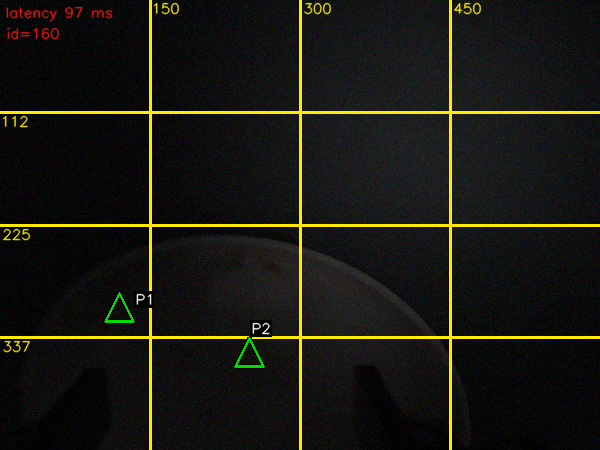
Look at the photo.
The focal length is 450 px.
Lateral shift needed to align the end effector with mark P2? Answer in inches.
That's 0.2 inches to the right.
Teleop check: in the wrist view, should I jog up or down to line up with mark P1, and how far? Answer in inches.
0.9 inches up in the tool frame.
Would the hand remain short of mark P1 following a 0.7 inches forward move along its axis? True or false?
true
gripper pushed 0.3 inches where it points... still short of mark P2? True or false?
true
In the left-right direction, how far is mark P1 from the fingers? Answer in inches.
Best guess: 2.1 inches to the left.
